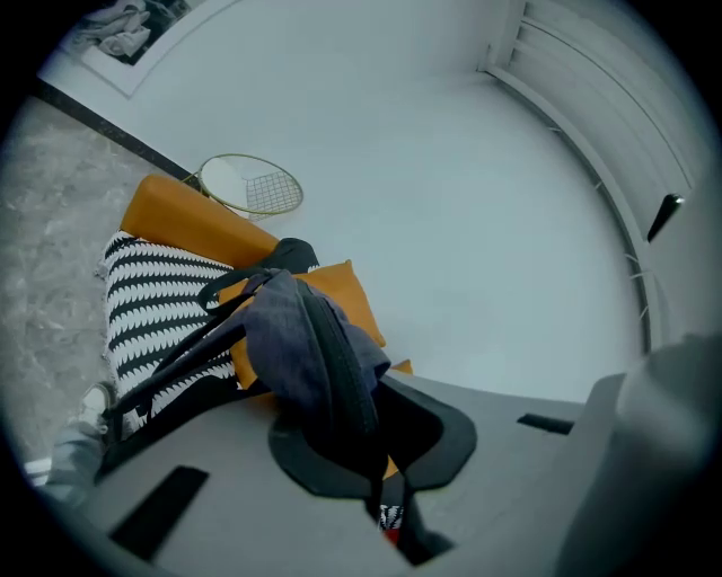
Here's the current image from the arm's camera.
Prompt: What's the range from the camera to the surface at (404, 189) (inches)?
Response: 31.3

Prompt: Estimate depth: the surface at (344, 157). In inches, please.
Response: 33.8

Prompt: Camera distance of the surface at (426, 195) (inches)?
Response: 30.6

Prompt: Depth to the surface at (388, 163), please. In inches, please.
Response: 32.3

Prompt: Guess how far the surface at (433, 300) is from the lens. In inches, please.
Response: 28.5

